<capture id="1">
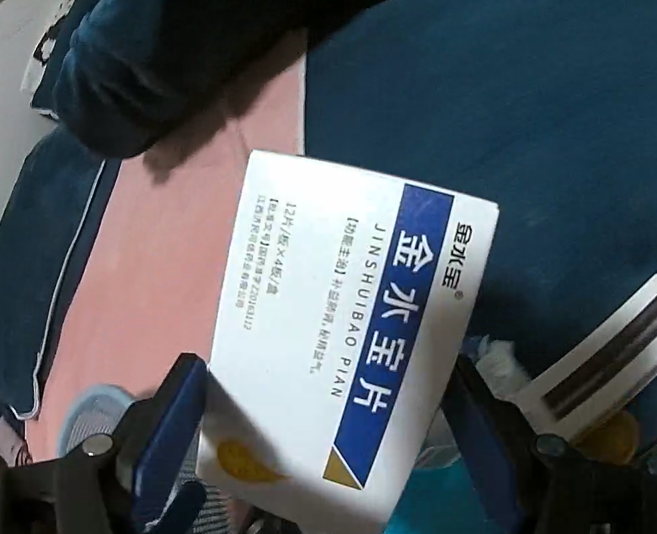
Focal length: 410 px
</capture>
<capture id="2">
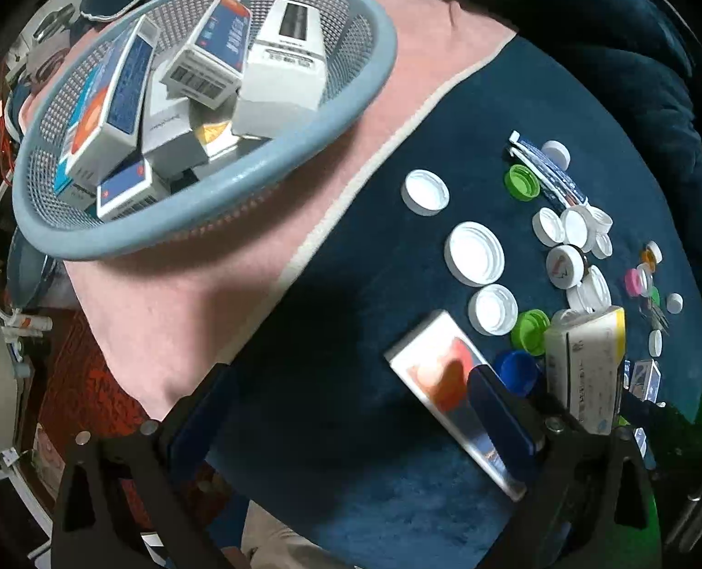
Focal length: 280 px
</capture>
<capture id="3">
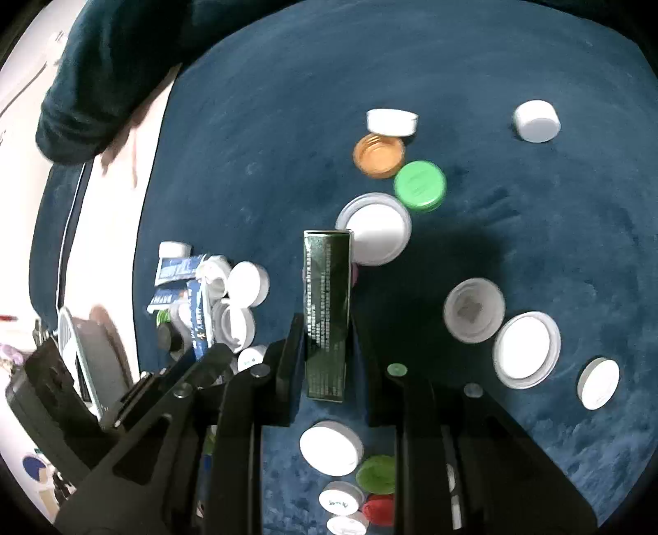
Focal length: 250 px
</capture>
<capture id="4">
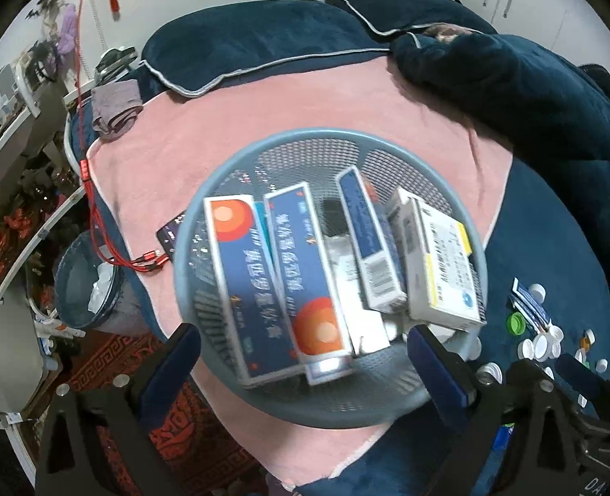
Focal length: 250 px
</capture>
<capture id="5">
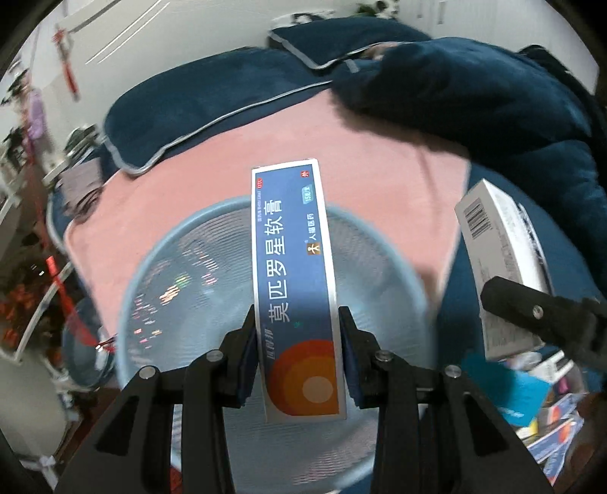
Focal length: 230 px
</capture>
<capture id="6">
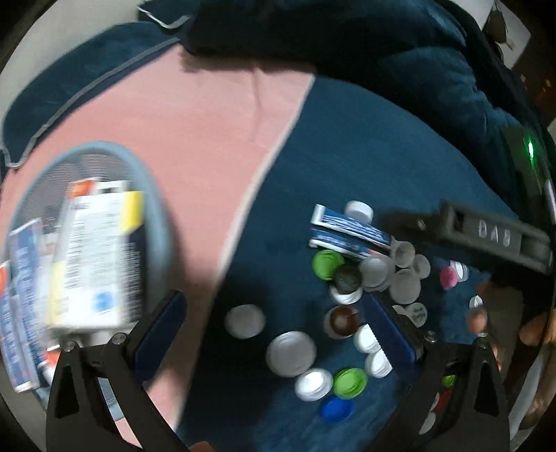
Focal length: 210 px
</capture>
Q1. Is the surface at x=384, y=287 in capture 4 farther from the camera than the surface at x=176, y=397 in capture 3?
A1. Yes.

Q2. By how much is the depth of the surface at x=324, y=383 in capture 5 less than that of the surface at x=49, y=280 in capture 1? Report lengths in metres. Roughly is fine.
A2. 0.47 metres.

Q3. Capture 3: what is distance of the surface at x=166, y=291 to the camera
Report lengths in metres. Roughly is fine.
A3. About 0.20 metres.

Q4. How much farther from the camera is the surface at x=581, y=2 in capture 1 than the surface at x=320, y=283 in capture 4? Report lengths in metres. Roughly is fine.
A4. 0.09 metres.

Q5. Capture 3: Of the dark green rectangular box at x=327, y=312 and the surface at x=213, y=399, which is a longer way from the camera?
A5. The dark green rectangular box at x=327, y=312.

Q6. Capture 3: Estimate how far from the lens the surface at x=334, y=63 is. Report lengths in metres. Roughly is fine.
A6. About 0.16 metres.

